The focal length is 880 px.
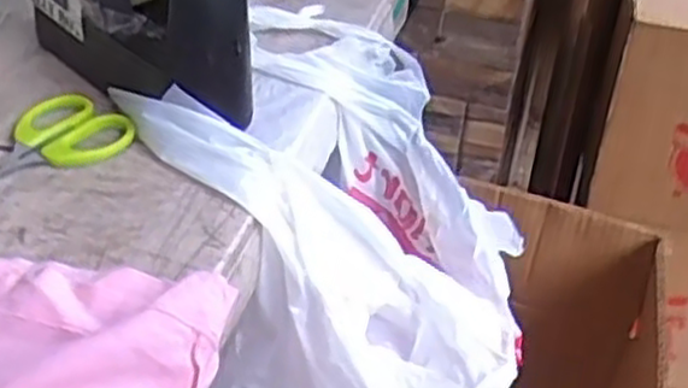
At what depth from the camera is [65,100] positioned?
20.70 inches

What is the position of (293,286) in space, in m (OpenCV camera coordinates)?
(-0.027, 0.049, 0.475)

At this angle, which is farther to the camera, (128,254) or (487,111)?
(487,111)

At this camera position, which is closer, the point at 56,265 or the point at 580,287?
the point at 56,265

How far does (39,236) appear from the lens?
0.43 m

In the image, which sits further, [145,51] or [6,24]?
[6,24]

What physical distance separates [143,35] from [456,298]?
24.4 cm

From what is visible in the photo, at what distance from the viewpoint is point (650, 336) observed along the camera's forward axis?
827 mm

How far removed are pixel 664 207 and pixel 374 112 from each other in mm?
400

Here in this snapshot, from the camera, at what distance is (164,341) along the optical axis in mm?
368

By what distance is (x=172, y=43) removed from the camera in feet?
1.61

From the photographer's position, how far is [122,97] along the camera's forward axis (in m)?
0.52

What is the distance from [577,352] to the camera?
33.84 inches

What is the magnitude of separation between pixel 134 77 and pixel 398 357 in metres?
0.22

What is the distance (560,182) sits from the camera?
1042 millimetres

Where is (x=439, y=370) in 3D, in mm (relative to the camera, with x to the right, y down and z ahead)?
(55, 102, 513)

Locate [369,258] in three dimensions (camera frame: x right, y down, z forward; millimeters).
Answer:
(15, 38, 517)

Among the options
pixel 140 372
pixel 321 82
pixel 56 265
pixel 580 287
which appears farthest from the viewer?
pixel 580 287

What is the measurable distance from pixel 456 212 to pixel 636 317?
12.80 inches

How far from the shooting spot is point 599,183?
874 mm

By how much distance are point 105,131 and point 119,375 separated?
0.626ft

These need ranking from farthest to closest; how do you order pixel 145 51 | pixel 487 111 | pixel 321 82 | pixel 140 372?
pixel 487 111 > pixel 321 82 > pixel 145 51 > pixel 140 372

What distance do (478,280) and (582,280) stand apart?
275 mm
